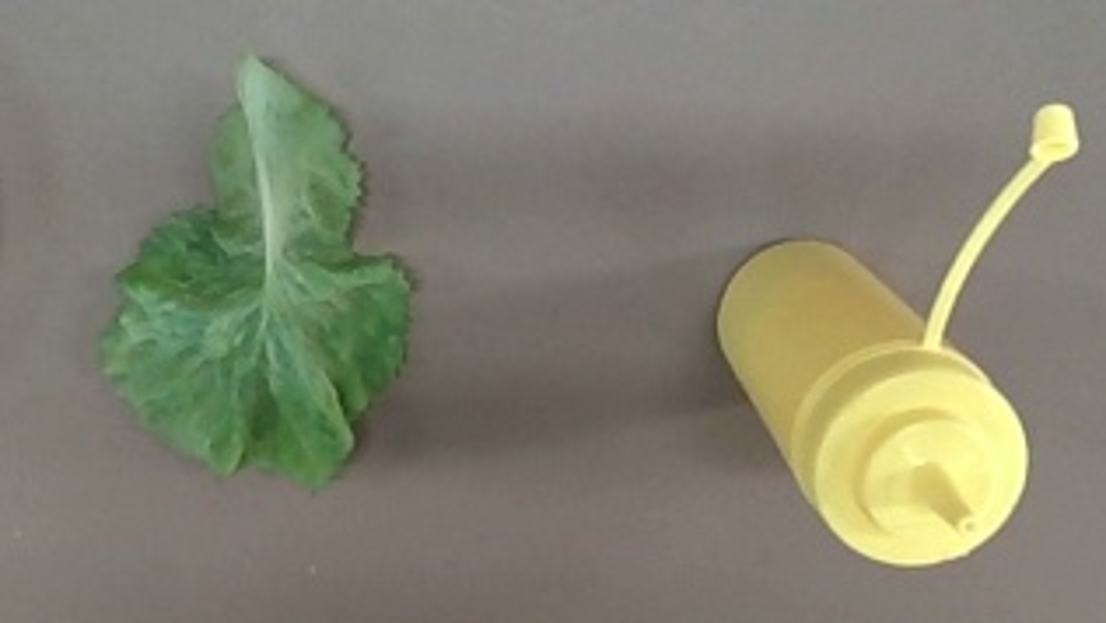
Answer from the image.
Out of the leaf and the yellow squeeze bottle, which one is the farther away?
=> leaf
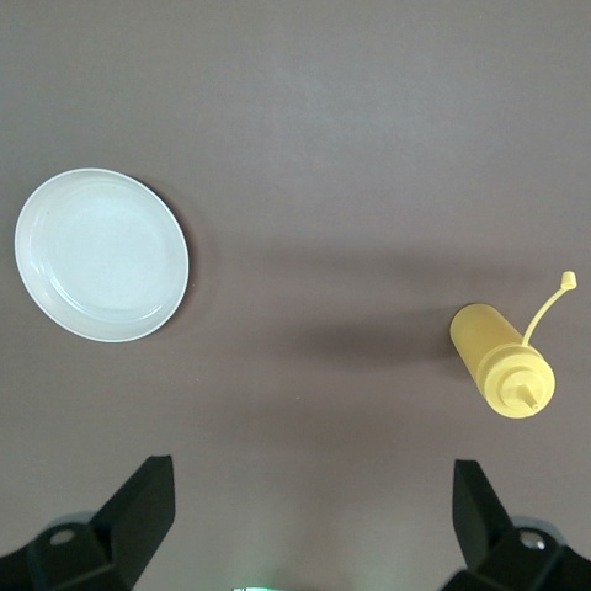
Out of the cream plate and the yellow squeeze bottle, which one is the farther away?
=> cream plate
